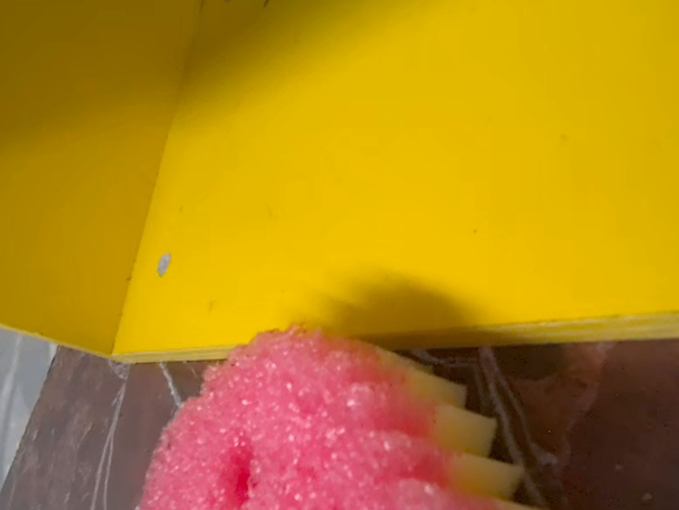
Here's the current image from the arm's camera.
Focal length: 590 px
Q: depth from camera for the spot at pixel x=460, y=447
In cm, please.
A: About 11 cm from the camera.
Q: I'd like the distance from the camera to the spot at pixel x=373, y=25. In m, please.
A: Looks like 0.20 m.
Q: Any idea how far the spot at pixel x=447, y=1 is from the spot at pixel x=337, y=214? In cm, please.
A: About 6 cm, straight-line.
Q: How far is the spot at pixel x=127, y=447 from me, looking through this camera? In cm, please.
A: Approximately 25 cm.
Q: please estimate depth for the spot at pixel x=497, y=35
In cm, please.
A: Maybe 16 cm.
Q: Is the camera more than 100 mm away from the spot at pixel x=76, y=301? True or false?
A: true
